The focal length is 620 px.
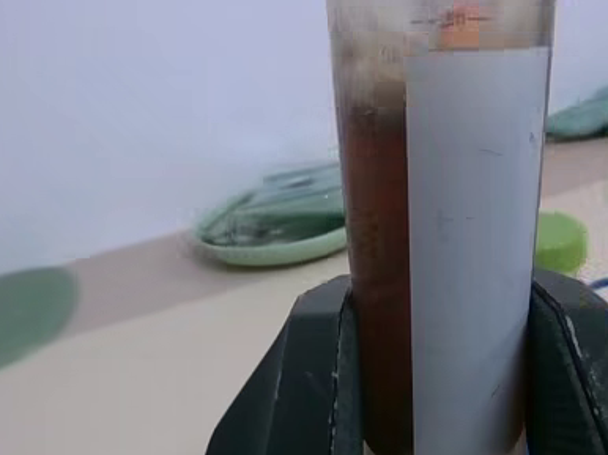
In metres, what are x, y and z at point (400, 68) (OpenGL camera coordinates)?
(0.011, 0.018, -0.069)

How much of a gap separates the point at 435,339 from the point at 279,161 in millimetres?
594

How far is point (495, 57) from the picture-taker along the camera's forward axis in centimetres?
6.7

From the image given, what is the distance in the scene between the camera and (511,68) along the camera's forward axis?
0.07 metres

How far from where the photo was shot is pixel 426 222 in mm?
72

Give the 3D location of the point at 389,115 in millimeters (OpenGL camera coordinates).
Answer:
(10, 13, -71)

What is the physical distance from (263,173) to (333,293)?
22.83 inches

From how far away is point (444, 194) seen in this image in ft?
0.23

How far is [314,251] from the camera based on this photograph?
52.4 cm

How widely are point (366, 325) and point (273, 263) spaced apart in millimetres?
451

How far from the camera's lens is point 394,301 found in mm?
77

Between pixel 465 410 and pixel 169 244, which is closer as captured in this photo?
pixel 465 410

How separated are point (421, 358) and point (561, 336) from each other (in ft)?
0.06

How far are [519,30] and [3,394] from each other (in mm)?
423

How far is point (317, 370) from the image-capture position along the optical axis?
69 mm

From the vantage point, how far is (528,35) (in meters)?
0.07

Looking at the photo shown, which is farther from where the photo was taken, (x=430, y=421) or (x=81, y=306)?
(x=81, y=306)

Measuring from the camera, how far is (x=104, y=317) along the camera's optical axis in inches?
19.56

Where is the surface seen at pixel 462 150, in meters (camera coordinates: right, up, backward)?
(0.018, 0.009, -0.069)

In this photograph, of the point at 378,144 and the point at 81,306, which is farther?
the point at 81,306
